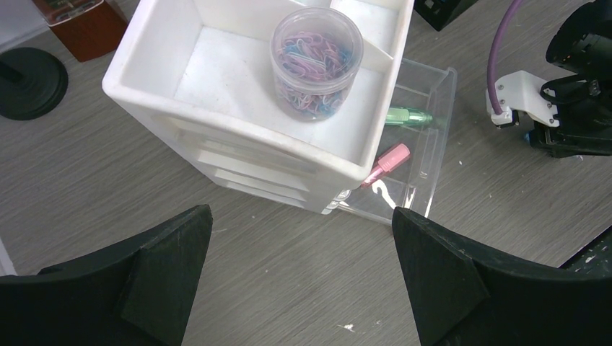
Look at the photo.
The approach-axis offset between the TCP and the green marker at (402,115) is 26.4 centimeters.
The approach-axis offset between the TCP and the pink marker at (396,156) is 20.9 centimeters.
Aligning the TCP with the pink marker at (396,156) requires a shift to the right.
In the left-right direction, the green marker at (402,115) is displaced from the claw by 14.0 centimeters to the right.
